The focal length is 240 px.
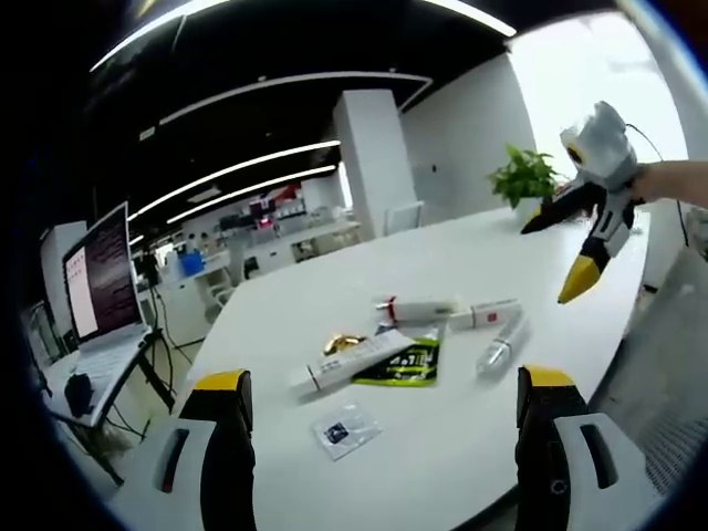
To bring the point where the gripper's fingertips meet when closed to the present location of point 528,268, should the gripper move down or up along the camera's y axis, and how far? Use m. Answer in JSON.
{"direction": "up", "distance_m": 0.060}

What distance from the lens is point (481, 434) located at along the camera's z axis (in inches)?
6.77

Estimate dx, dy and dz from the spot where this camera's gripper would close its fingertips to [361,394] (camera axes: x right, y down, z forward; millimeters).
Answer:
(-19, 104, 143)

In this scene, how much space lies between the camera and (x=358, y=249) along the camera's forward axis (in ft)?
3.636

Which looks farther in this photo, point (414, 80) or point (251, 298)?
point (414, 80)

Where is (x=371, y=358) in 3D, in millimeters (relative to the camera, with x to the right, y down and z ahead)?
(-10, 119, 306)

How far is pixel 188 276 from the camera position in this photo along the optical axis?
207.7 centimetres

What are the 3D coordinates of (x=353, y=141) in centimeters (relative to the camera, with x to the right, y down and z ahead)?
(-30.3, -159.8, 252.9)

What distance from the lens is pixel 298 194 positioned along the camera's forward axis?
16.315 feet

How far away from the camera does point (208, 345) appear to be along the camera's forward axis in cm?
45.2

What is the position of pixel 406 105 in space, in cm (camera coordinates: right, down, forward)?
(44.7, -263.8, 301.5)

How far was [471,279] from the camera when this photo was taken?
1.705 feet

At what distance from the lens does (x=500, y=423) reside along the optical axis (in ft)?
0.576

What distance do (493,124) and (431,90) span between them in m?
1.170

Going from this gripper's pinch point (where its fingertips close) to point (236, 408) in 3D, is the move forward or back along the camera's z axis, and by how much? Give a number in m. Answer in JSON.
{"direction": "back", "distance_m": 0.059}

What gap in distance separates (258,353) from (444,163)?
3.221 meters

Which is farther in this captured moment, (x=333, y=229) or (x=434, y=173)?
(x=434, y=173)

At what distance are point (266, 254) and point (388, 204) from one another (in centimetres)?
159.9

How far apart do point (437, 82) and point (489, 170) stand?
1.509m

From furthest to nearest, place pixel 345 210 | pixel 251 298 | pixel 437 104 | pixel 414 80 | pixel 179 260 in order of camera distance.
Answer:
1. pixel 345 210
2. pixel 437 104
3. pixel 414 80
4. pixel 179 260
5. pixel 251 298

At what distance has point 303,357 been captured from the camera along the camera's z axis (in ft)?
1.203

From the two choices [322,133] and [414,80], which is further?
[322,133]

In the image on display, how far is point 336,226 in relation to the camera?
3008 mm

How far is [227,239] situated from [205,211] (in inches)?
53.33

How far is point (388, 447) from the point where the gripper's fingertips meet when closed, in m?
0.138

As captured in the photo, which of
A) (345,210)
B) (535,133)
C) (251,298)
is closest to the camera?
(251,298)

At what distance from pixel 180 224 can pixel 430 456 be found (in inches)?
263.38
